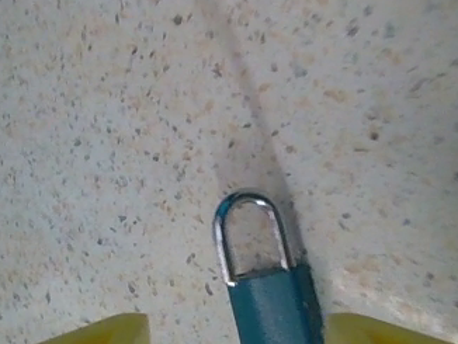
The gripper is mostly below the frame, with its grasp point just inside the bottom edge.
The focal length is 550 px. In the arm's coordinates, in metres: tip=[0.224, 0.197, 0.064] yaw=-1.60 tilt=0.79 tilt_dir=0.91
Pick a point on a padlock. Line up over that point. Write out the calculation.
Padlock: at (276, 306)
Where the gripper would land: (383, 268)
Offset right in the picture ~ -0.026 m
Offset up in the picture ~ -0.013 m
Picture right, in the arm's axes = (cos(yaw), sin(yaw)) = (cos(-1.60), sin(-1.60)) = (-0.029, -1.000)
Picture up, in the arm's axes = (-sin(yaw), cos(yaw)) = (1.000, -0.029)
Move = offset right * picture right + offset up * picture up = -0.026 * (-0.029, -1.000) + (-0.013) * (1.000, -0.029) = (-0.012, 0.026) m
New position = tip + move = (0.224, 0.197) + (-0.012, 0.026) = (0.212, 0.223) m
Length of the move = sqrt((-0.012)**2 + 0.026**2) = 0.029 m
Lined up to begin with (within 0.02 m)? 0.029 >= 0.02, so no
